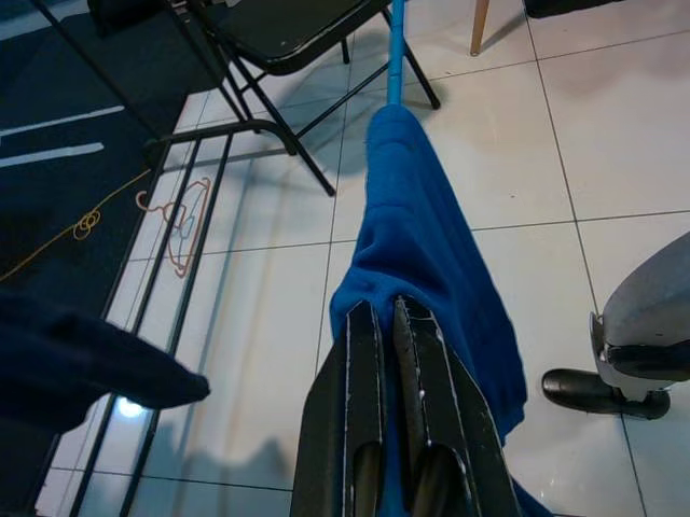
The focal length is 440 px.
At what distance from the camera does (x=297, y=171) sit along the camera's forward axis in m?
1.22

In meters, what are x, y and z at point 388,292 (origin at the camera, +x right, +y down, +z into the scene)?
(0.009, 0.009, 0.105)

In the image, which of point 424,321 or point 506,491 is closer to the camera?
point 506,491

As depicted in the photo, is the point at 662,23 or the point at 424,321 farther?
the point at 662,23

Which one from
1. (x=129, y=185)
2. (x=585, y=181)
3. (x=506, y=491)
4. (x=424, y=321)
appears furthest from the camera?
(x=129, y=185)

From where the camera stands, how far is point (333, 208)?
3.633 ft

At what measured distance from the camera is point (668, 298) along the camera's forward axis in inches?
15.33

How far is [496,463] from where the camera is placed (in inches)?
2.59

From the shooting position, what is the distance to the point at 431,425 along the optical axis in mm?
67

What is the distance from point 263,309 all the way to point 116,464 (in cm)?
44.5

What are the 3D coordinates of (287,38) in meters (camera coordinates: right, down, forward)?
(-0.130, -0.456, 0.914)

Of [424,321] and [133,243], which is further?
[133,243]

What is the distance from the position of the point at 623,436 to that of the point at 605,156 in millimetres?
625

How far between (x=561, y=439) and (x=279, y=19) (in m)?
1.01

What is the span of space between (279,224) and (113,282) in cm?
47.8

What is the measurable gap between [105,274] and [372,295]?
1276mm

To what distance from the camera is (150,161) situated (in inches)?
52.81

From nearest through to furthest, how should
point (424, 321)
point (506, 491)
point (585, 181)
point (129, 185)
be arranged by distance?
point (506, 491) < point (424, 321) < point (585, 181) < point (129, 185)

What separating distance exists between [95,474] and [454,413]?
1.12m

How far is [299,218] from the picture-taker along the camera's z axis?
1122mm

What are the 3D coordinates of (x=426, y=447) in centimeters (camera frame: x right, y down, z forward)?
(1.2, 2.9, 6.5)

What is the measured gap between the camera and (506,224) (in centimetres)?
98.9

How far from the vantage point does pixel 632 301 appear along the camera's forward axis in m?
0.45
